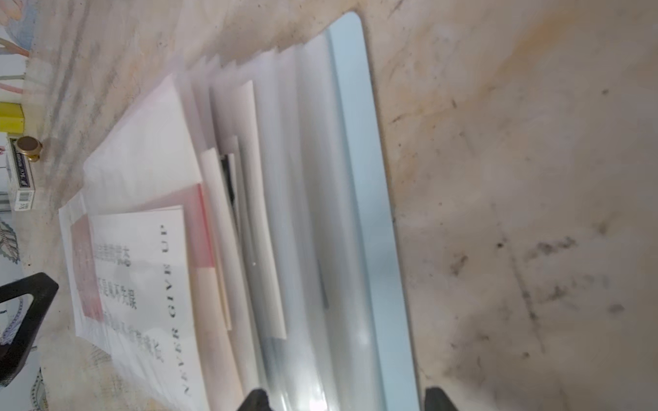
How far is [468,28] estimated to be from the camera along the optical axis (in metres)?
0.09

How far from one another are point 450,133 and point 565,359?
0.07 m

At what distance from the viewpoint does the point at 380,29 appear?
0.11 m

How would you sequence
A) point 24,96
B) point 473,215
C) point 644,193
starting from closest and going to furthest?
point 644,193 → point 473,215 → point 24,96

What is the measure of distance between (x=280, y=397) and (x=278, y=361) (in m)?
0.02

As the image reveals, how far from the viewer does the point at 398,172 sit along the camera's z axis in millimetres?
110

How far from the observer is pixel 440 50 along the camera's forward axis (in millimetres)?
99

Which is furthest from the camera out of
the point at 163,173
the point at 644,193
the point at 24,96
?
the point at 24,96

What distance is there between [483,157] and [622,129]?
0.099 feet

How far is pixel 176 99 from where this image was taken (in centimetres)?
13.0

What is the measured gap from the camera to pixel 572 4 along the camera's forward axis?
7.8 cm

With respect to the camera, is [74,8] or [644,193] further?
[74,8]

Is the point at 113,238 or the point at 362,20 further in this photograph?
the point at 113,238

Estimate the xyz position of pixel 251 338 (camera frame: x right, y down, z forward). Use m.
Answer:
(-0.029, 0.047, 0.122)

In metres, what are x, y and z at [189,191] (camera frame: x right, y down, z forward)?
(-0.053, -0.005, 0.129)

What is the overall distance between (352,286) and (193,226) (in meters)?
0.07

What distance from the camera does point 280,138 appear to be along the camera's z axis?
0.13 m

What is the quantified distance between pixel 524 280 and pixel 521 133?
37mm

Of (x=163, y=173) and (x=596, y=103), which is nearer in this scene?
(x=596, y=103)

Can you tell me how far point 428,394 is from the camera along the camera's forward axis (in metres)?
0.09

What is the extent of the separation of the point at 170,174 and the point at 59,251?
0.42 m

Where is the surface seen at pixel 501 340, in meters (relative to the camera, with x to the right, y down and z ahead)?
(0.050, 0.037, 0.090)

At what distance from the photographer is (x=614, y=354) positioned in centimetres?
7.3
